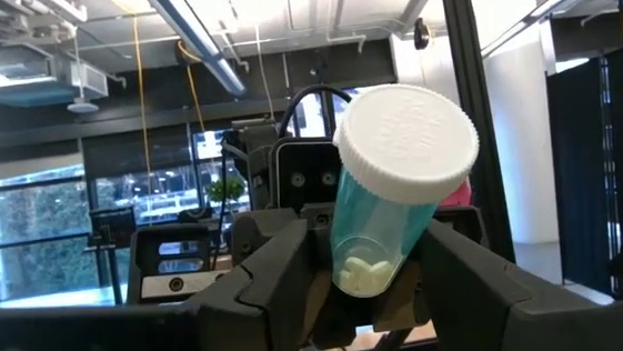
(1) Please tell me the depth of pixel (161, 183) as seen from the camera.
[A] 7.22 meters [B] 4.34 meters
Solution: B
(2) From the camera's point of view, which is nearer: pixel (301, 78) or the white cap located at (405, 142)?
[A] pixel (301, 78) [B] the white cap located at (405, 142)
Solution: B
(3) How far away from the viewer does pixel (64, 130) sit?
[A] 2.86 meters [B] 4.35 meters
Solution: B
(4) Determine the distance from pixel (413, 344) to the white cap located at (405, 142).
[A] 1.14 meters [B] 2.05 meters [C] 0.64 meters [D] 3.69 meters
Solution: C
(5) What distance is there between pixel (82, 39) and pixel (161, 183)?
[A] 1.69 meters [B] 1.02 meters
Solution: A
